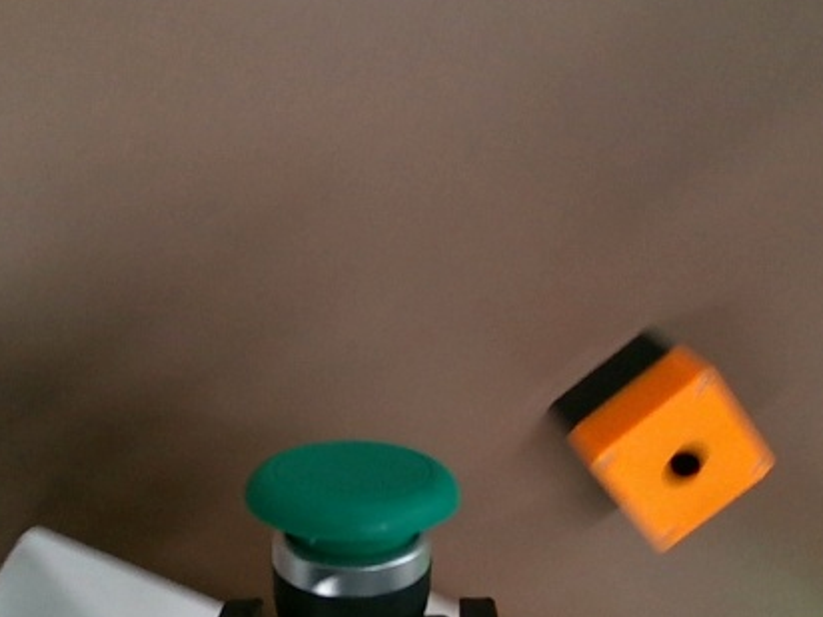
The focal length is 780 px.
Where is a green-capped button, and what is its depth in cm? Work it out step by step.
Location: (350, 498)
Endpoints: (246, 502), (458, 502)
Apparent span = 458 - 246 = 212 px
Actual span ≈ 3.7 cm
Depth = focal length * actual span / apparent span = 780 * 3.7 / 212 = 13.6 cm
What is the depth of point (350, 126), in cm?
35.7
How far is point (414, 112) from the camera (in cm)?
36.0
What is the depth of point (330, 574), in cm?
12.7
